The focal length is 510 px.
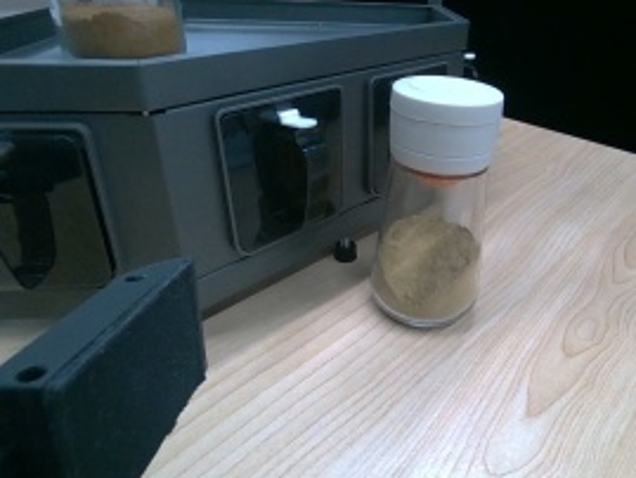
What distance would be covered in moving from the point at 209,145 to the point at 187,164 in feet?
0.05

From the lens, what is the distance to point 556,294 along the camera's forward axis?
33.5 centimetres

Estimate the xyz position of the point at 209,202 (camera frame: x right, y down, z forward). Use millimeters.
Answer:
(-56, -19, 281)

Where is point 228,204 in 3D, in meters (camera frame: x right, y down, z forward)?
(-0.047, -0.019, 0.287)

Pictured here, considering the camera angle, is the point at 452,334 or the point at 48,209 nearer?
the point at 48,209

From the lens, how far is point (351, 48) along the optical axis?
1.017 ft

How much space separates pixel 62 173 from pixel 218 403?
0.13 meters

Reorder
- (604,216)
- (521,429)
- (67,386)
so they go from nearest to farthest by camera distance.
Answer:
(67,386) → (521,429) → (604,216)

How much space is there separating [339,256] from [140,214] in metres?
0.15

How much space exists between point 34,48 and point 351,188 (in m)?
0.24

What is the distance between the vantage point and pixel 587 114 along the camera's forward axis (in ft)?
2.79

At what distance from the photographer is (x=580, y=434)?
9.23 inches

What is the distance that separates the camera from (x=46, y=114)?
24.9 centimetres

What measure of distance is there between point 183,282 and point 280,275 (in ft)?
0.89

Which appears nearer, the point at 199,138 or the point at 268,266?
the point at 199,138

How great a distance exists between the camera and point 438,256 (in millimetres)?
279

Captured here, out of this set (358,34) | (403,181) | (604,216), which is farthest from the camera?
(604,216)

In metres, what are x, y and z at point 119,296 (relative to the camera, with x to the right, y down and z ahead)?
(-0.030, 0.009, 0.082)

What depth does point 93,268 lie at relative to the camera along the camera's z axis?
0.28 m

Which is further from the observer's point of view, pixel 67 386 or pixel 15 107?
pixel 15 107

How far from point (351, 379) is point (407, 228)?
3.41 inches

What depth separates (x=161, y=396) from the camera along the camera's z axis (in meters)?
0.08

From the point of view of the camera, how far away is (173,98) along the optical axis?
24.9cm
